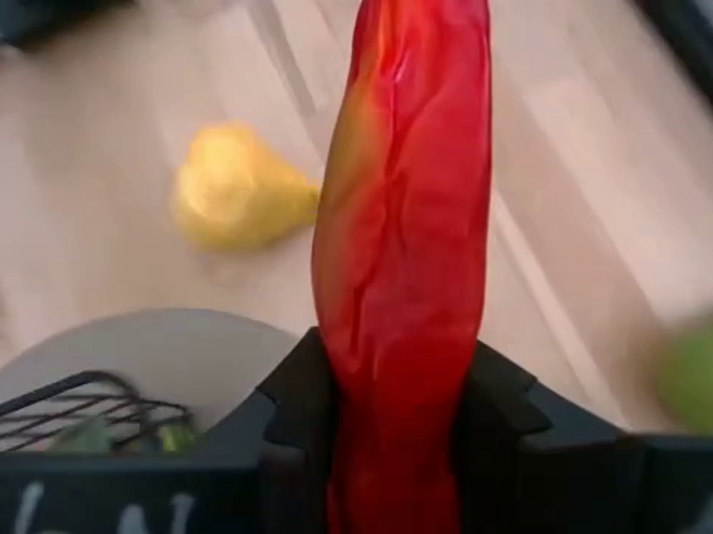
(1) Which has the larger distance to the camera, the glossy red chili at x=403, y=223 or the surface at x=14, y=223?
Solution: The surface at x=14, y=223.
(2) Measure the straight-line distance from the glossy red chili at x=403, y=223 to the surface at x=34, y=79. In cm, please.
Solution: 40.5 cm.
(3) What's the depth of the surface at x=34, y=79 in this frame? In cm, please.
Solution: 35.0 cm.
(4) Tell me the distance from the viewpoint to the surface at x=643, y=327. In cm, please.
Solution: 31.0 cm.
